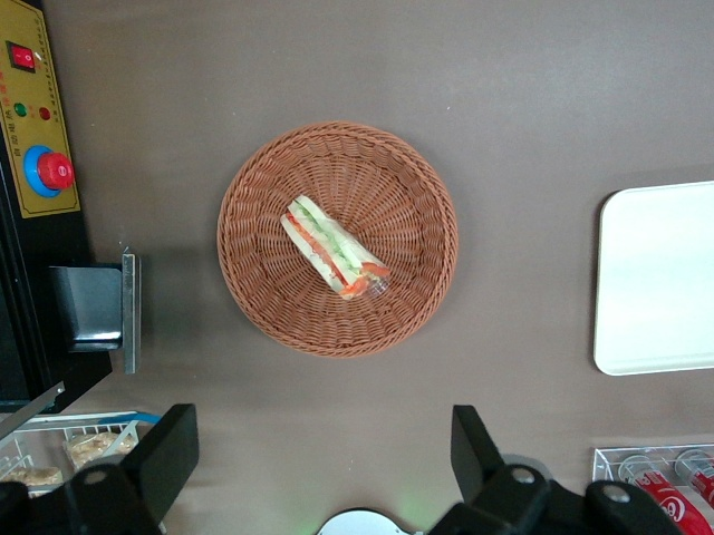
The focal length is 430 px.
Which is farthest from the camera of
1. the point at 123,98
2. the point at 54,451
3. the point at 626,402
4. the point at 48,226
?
the point at 54,451

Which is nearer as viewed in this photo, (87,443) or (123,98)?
(123,98)

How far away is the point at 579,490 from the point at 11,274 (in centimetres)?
82.6

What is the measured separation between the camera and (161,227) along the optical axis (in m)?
0.58

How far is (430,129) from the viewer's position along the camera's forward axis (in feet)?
1.78

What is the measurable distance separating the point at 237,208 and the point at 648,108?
52.1 cm

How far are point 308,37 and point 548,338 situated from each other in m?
0.51

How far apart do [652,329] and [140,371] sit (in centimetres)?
74.4

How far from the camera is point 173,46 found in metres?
0.52

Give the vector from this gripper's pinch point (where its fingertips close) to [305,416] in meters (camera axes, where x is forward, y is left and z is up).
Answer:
(0.495, 0.072, -0.166)

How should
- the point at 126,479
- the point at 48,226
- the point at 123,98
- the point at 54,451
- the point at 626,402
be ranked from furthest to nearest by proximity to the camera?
1. the point at 54,451
2. the point at 626,402
3. the point at 123,98
4. the point at 48,226
5. the point at 126,479

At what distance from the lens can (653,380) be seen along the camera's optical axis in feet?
2.06

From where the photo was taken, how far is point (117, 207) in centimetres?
57.7

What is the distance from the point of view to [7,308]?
0.45 meters

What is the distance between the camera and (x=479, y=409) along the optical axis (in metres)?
0.65

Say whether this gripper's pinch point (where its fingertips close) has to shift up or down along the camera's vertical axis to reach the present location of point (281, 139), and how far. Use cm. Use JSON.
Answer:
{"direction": "up", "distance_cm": 20.6}

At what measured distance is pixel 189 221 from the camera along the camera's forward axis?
0.58 metres

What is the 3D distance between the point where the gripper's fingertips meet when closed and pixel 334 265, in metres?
0.32

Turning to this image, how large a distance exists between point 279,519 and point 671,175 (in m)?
0.77

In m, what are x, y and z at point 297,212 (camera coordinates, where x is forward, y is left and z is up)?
(0.530, 0.077, 0.075)

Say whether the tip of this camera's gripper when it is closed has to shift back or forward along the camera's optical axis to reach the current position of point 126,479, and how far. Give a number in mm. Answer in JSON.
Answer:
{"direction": "back", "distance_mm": 58}

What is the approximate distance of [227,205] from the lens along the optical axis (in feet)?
1.70

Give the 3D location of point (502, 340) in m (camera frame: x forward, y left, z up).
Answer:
(0.617, -0.204, -0.096)

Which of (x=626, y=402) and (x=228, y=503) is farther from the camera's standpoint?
(x=228, y=503)

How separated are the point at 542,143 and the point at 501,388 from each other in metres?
0.35

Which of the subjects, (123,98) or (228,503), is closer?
(123,98)

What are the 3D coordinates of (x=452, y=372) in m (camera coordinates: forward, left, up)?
(0.633, -0.135, -0.146)
